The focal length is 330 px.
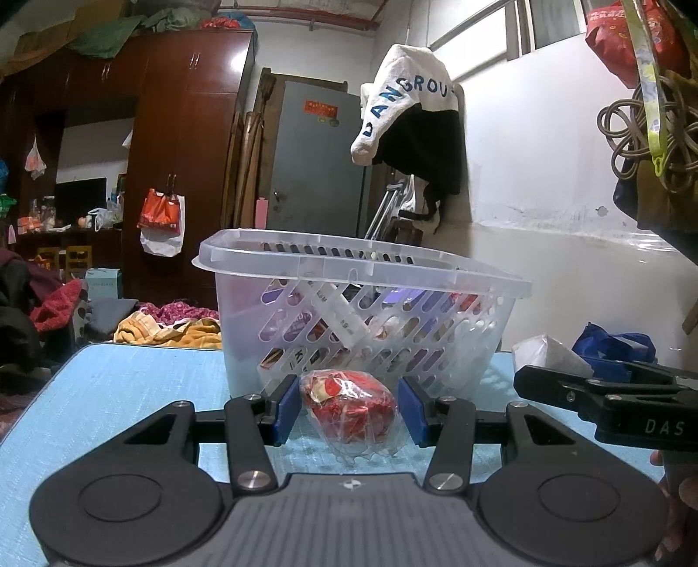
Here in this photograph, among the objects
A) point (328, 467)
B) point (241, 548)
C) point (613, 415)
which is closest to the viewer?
point (241, 548)

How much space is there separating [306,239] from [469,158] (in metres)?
1.11

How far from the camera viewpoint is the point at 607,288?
0.61 metres

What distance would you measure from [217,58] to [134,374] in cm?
247.5

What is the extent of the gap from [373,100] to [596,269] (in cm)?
95.0

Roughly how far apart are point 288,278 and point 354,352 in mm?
81

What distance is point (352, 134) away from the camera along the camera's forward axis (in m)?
2.42

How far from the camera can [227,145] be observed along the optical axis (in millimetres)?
1925

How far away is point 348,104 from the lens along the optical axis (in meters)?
2.32

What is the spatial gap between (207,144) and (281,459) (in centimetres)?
229.2

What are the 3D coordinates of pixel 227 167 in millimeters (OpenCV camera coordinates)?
(-848, -994, 2003)

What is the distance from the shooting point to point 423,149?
44.56 inches

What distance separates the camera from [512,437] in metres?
0.08

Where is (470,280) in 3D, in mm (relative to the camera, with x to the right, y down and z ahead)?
(90, -22, 229)

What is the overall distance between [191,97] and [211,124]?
291 mm

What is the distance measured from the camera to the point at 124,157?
6.840 feet

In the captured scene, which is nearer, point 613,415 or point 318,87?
point 613,415

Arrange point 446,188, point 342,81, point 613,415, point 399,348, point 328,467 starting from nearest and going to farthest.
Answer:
point 613,415 < point 328,467 < point 399,348 < point 446,188 < point 342,81

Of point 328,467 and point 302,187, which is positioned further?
point 302,187

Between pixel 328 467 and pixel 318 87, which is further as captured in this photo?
pixel 318 87

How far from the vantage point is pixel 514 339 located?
94.2 cm

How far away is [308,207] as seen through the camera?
2513mm

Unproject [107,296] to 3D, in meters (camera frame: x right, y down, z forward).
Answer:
(-1.691, -0.094, 1.822)
